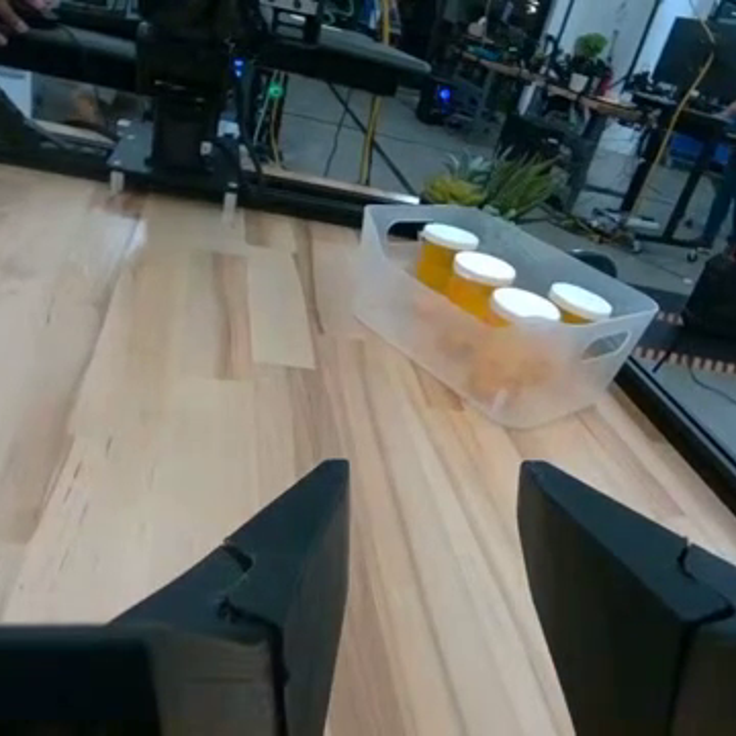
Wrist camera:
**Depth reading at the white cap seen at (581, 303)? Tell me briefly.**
Maybe 46.6 centimetres.

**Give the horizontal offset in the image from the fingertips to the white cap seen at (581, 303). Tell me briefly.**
Something like 12.8 centimetres right.

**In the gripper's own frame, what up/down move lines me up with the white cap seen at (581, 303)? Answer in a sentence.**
Shift 6.4 centimetres down.

